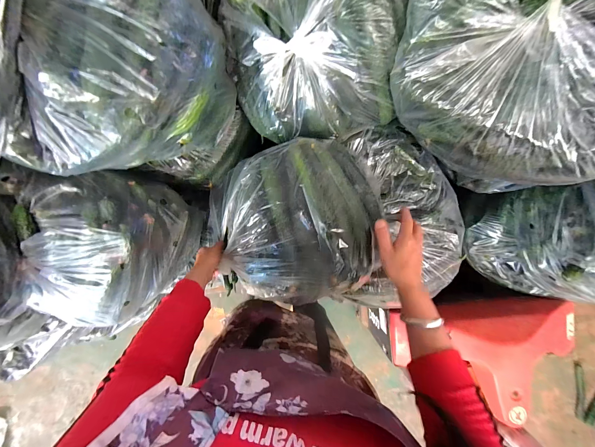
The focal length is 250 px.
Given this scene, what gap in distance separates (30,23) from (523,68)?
0.729m

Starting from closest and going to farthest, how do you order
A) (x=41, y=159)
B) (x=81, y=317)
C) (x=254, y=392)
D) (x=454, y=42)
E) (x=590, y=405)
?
(x=254, y=392), (x=454, y=42), (x=41, y=159), (x=81, y=317), (x=590, y=405)

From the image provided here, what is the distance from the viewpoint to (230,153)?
68.4cm

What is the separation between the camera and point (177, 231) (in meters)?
0.615

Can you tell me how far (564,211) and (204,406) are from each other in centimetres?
83.8

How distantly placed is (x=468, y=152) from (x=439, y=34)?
0.657 ft

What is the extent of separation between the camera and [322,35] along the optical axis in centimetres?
47.0

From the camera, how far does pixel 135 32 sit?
1.313ft

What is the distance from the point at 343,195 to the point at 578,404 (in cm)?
174.5

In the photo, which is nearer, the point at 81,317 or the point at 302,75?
the point at 302,75

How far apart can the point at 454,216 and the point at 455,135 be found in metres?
0.250

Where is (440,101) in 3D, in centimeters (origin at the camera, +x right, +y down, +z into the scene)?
(24.3, -20.7, 42.6)

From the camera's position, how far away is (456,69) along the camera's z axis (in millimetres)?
409

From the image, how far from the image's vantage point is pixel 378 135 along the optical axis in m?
0.610

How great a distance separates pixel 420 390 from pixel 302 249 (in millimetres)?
294

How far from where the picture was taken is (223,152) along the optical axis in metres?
0.655

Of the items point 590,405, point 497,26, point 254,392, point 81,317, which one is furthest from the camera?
point 590,405

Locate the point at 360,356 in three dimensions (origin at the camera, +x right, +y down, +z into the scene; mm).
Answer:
(335, 702, 1323)

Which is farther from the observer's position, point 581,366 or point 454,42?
point 581,366

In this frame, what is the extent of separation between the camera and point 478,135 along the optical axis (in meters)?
0.422

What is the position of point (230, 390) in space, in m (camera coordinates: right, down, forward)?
(-0.067, 0.165, 0.247)

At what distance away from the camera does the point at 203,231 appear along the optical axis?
0.755 meters
